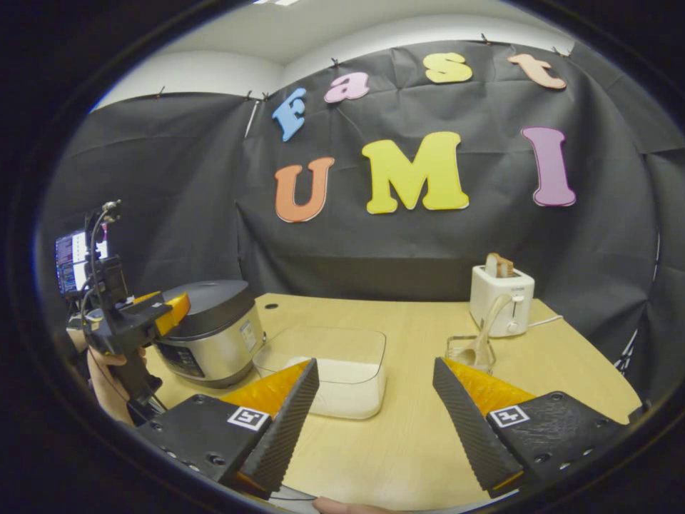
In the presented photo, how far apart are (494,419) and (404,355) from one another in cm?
44.3

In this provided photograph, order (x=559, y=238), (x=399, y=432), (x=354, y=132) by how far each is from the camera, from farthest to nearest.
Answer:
(x=354, y=132) > (x=559, y=238) > (x=399, y=432)

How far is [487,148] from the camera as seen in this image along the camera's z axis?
582mm

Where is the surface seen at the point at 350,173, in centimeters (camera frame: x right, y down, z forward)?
(2.4, -35.9, 83.8)

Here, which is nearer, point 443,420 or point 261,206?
point 443,420

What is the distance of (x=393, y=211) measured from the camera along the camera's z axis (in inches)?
30.71

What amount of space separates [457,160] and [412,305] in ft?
1.874

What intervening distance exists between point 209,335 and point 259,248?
2.728 ft

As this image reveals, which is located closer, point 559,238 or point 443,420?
point 443,420

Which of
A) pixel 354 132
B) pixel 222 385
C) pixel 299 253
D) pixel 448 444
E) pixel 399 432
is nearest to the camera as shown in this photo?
pixel 448 444

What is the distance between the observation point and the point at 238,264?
3.696 ft

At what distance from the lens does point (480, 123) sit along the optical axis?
57.3cm

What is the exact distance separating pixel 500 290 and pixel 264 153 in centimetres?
117.5

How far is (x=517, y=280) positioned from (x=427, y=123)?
653 mm

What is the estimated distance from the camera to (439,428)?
0.219 metres

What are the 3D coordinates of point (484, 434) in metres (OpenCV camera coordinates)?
(0.047, 0.068, 0.046)

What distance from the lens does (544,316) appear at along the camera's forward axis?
1.551 feet

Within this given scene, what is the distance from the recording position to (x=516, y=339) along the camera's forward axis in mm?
411

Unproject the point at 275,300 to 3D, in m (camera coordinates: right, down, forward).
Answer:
(-0.286, 0.197, 0.949)

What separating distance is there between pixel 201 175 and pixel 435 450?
1.384 metres

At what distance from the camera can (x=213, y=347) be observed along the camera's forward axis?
319 mm

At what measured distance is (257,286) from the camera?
3.693 feet
